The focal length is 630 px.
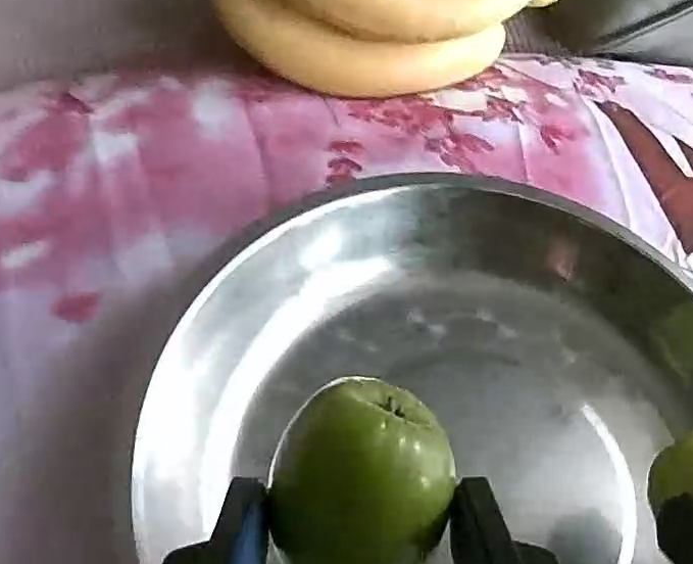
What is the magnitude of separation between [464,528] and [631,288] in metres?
0.17

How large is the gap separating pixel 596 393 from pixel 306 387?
11.6 centimetres

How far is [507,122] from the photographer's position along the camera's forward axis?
1.043 ft

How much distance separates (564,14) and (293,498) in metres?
0.41

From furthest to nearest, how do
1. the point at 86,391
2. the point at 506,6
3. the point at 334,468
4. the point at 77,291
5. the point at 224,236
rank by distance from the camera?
the point at 506,6, the point at 224,236, the point at 77,291, the point at 86,391, the point at 334,468

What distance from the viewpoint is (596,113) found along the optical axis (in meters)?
0.34

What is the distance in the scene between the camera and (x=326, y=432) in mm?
112

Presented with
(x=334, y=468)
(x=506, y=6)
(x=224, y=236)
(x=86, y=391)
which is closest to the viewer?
(x=334, y=468)

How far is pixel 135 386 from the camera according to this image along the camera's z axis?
0.578 feet

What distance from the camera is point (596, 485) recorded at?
0.21 m

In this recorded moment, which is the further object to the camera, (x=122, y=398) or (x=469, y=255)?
(x=469, y=255)

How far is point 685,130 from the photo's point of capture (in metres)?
0.36

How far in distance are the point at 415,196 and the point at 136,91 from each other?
0.16 meters

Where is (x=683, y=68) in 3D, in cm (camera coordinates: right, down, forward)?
(26.6, -17.5, 42.8)

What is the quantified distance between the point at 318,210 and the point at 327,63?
11.2 cm

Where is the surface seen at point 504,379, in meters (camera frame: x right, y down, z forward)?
(0.061, 0.037, 0.233)

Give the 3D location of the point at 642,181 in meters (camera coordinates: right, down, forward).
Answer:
(0.163, -0.058, 0.317)

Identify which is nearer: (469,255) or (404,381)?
(404,381)

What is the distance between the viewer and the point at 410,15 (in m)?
0.28

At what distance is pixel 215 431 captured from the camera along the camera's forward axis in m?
0.19

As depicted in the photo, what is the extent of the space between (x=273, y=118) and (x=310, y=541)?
0.735 feet

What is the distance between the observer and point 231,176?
264mm

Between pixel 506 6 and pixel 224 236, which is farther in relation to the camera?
pixel 506 6
